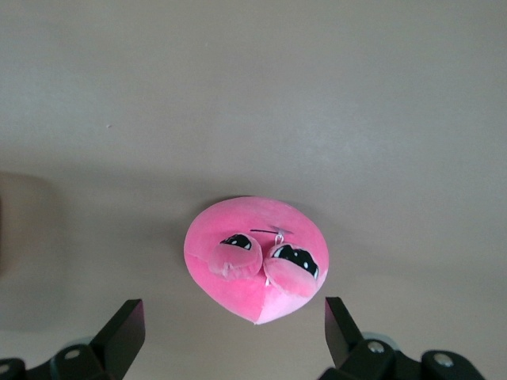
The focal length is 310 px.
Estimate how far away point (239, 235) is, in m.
0.315
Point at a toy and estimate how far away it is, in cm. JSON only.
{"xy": [257, 256], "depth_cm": 28.9}
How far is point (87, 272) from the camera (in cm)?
48.0
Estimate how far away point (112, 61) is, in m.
0.441
